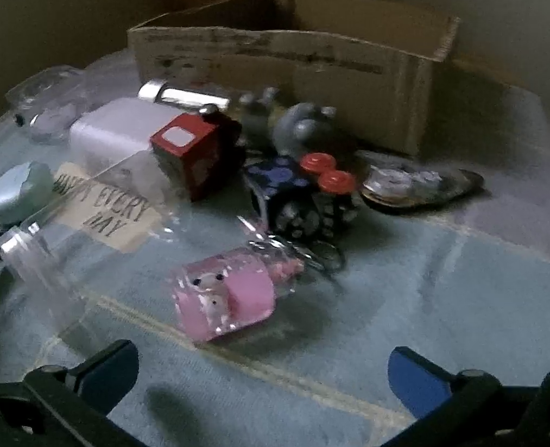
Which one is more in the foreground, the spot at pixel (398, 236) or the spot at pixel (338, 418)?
spot at pixel (338, 418)
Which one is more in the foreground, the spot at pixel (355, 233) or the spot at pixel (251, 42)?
spot at pixel (355, 233)
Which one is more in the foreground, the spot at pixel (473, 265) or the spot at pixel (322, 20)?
spot at pixel (473, 265)
